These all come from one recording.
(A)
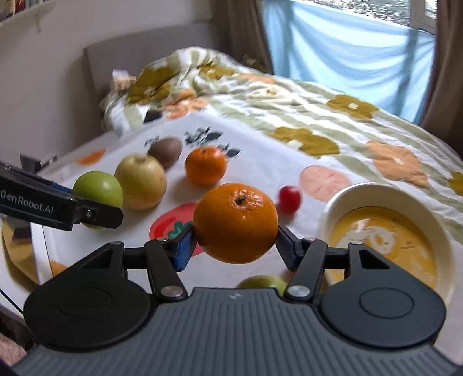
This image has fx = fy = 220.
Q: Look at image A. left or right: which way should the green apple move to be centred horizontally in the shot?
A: Right
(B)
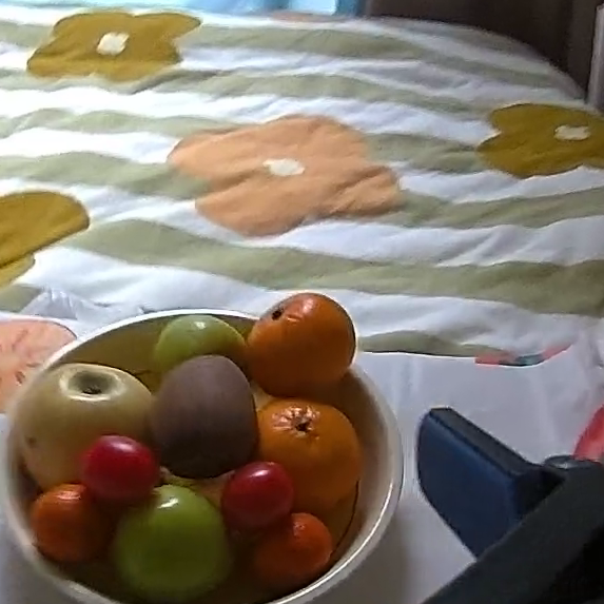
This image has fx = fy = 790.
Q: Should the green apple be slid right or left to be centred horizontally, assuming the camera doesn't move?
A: Right
